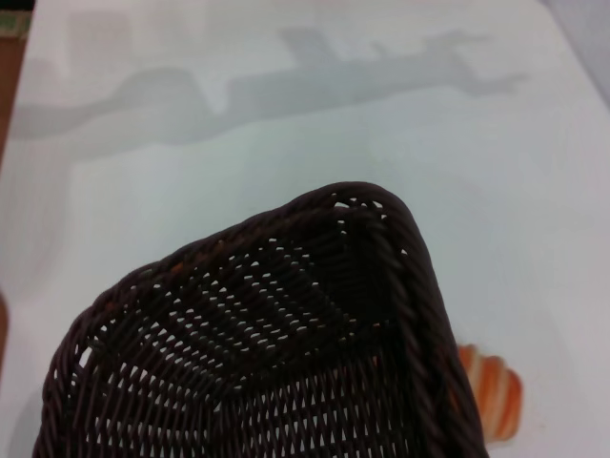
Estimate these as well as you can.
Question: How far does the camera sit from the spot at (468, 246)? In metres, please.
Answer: From the viewpoint of this photo, the spot at (468, 246) is 0.458 m away.

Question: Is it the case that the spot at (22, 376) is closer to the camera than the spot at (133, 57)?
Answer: yes

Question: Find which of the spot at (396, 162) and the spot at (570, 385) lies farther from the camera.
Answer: Of the spot at (396, 162) and the spot at (570, 385), the camera is farther from the spot at (396, 162).

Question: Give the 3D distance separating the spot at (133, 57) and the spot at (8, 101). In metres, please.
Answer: The spot at (8, 101) lies at a distance from the spot at (133, 57) of about 0.114 m.

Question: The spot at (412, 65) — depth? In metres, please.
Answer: Seen from the camera, the spot at (412, 65) lies at a depth of 0.574 m.

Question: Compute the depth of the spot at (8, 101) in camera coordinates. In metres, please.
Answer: The z-distance from the camera to the spot at (8, 101) is 0.501 m.

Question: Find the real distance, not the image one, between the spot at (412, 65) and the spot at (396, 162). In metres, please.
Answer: As the crow flies, the spot at (412, 65) to the spot at (396, 162) is 0.136 m.

